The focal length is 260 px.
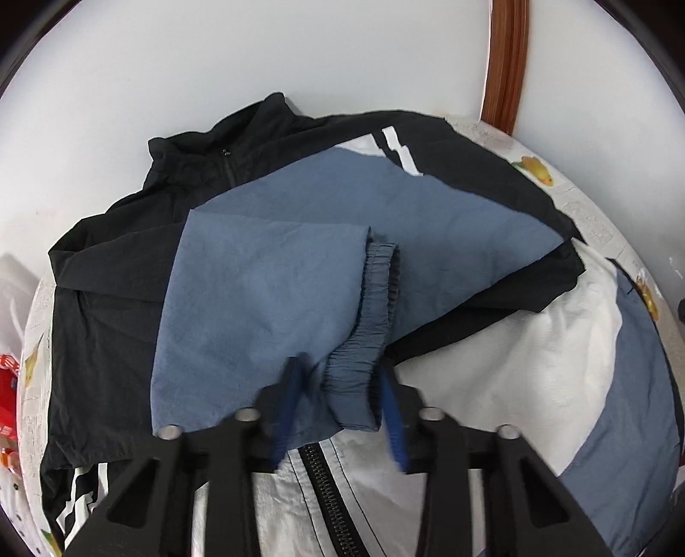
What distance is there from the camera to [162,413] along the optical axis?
4.14 inches

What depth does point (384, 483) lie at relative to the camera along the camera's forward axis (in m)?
0.099

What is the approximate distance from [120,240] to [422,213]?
1.044ft

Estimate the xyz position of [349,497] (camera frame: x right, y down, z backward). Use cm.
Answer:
(0.5, 9.4, -9.8)

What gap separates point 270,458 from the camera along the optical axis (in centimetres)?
6.2

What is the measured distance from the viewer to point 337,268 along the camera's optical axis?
12.8cm

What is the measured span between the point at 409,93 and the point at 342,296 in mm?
426

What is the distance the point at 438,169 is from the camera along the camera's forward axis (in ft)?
0.769

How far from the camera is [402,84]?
320mm

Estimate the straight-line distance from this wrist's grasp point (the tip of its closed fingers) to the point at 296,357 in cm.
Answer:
2.8

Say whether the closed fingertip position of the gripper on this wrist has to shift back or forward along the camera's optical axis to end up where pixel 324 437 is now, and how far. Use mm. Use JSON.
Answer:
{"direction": "back", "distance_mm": 25}

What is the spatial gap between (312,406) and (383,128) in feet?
1.079

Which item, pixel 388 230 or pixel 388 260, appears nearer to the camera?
pixel 388 260

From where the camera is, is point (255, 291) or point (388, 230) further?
point (388, 230)

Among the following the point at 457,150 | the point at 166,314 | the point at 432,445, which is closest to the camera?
the point at 432,445

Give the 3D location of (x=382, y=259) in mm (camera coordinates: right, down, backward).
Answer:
(21, -19, -123)

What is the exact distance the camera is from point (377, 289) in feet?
0.392

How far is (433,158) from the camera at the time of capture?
0.811 ft

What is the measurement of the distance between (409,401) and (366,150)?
0.842ft

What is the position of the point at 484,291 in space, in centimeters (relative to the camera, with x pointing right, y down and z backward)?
(8.7, -0.4, -14.0)

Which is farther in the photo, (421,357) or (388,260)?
(421,357)

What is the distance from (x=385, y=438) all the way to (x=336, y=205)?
0.163m

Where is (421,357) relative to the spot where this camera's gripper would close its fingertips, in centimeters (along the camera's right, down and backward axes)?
(4.8, 0.0, -1.4)

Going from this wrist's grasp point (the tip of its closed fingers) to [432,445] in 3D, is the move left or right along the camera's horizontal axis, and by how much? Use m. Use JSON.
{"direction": "right", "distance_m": 0.027}

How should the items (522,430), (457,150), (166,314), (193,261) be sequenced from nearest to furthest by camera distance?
1. (522,430)
2. (166,314)
3. (193,261)
4. (457,150)

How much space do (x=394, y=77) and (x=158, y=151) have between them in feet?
1.212

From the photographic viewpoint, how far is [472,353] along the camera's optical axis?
14.0 cm
